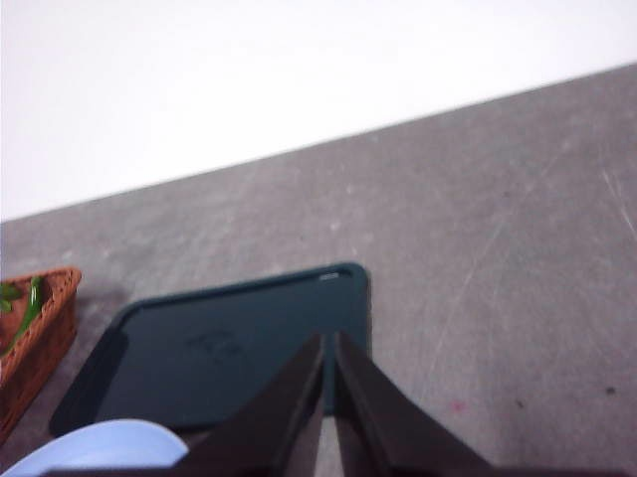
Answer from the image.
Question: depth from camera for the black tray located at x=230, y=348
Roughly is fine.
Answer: 15 inches

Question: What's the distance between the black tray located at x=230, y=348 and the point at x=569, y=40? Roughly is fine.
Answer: 25 inches

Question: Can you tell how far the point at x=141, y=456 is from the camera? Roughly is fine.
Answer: 13 inches

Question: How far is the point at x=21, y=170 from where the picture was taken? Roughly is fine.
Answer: 32 inches

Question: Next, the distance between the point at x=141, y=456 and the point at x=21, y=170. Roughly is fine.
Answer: 28 inches

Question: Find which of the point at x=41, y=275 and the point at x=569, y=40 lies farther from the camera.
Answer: The point at x=569, y=40

